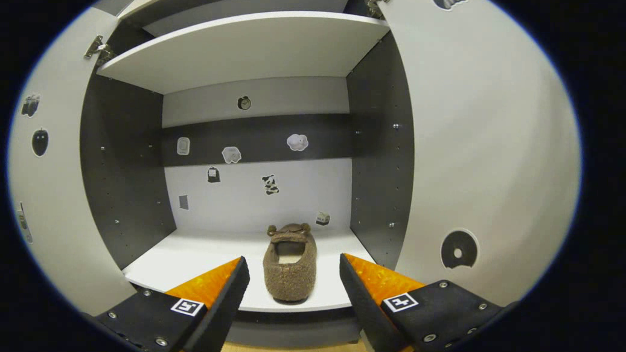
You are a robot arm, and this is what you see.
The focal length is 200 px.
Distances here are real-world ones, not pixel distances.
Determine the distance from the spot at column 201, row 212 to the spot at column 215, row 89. 393 millimetres.
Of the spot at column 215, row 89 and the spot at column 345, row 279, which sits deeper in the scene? The spot at column 215, row 89.
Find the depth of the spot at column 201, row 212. 475 millimetres.
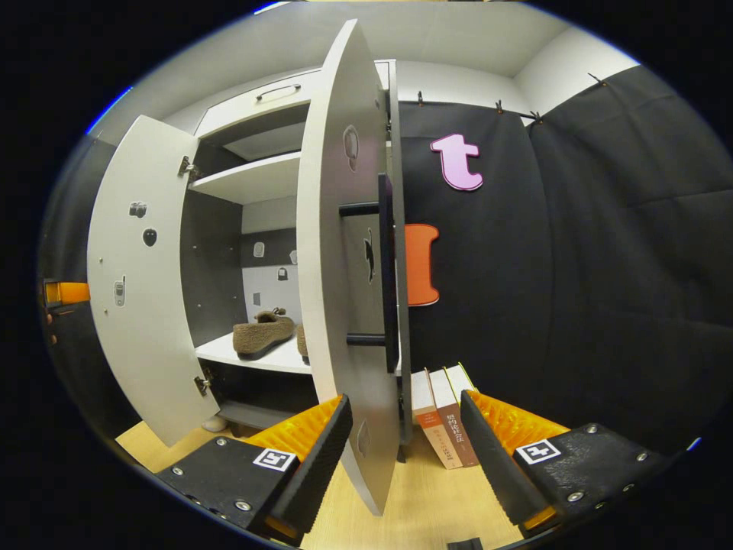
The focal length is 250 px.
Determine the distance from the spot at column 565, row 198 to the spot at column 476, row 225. 421 millimetres.
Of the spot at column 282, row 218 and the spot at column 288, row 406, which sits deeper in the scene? The spot at column 282, row 218.
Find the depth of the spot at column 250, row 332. 464 millimetres.
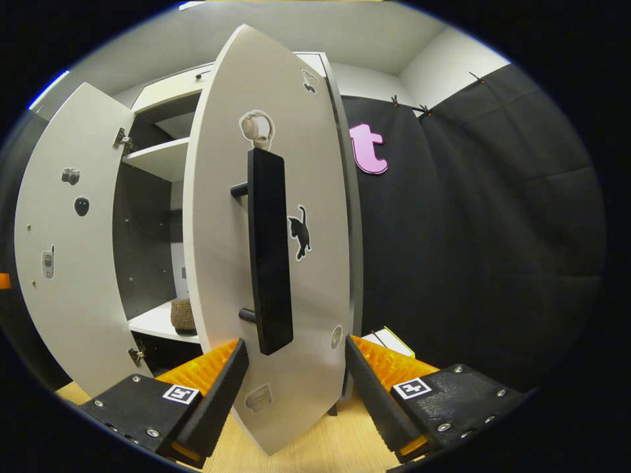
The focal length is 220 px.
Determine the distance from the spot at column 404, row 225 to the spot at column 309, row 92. 706 millimetres.
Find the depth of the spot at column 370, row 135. 841 millimetres.
